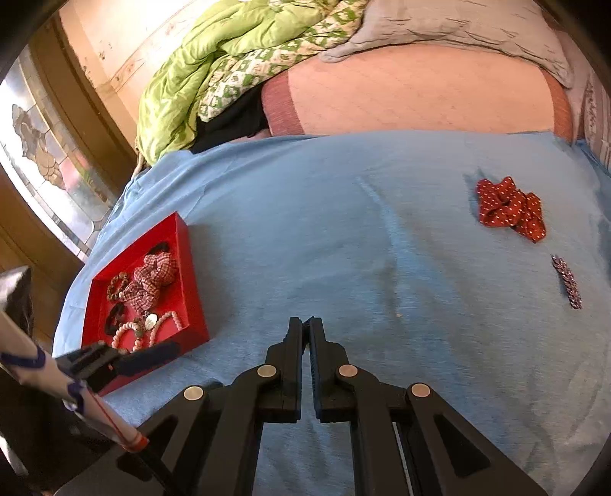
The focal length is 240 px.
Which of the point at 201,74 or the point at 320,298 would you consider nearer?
the point at 320,298

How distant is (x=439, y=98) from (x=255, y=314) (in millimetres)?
505

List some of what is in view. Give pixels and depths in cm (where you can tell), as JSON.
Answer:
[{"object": "red dotted fabric scrunchie", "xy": [510, 208]}, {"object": "pink checked fabric scrunchie", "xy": [152, 278], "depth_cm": 26.3}, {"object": "narrow sparkly hair clip", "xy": [566, 282]}]

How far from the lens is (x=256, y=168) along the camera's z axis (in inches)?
16.76

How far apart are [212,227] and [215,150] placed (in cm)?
27.3

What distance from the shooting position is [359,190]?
11.45 inches

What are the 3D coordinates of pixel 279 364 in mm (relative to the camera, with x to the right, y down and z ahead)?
(-9, 40, 85)

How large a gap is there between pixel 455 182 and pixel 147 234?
19.07 inches

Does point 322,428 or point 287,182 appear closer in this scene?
point 322,428

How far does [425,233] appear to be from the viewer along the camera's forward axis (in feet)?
0.717

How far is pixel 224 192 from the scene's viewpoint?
40.5cm

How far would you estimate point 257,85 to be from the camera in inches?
17.57

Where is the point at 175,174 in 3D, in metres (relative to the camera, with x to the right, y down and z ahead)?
(-0.310, -0.217, 0.486)

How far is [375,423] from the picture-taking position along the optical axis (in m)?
0.051

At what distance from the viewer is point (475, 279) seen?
17.0cm

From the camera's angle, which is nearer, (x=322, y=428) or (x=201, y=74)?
(x=322, y=428)

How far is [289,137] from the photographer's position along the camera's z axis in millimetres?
472

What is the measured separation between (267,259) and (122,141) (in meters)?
1.189
